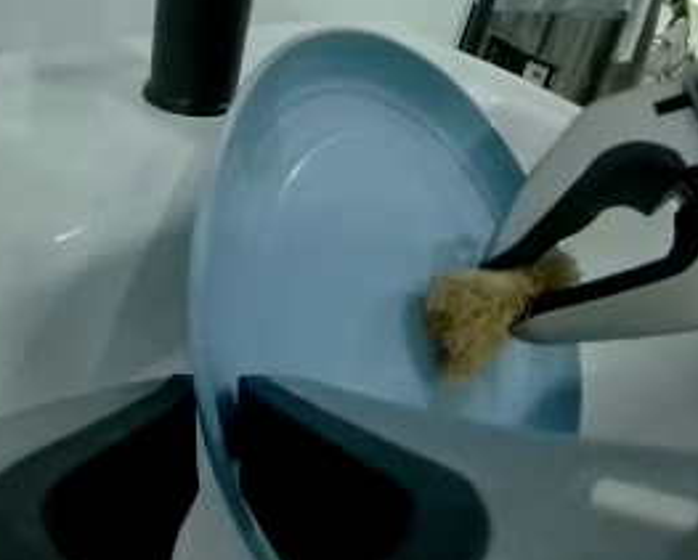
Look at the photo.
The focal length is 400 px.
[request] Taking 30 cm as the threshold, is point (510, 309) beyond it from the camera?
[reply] No.
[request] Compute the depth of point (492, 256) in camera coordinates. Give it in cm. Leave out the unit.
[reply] 17.9
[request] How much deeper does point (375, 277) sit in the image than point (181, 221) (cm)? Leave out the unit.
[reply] 4.9
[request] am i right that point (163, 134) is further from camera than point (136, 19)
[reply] No.
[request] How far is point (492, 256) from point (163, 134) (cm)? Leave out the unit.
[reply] 14.5
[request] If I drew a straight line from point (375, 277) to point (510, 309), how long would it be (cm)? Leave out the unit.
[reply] 5.5
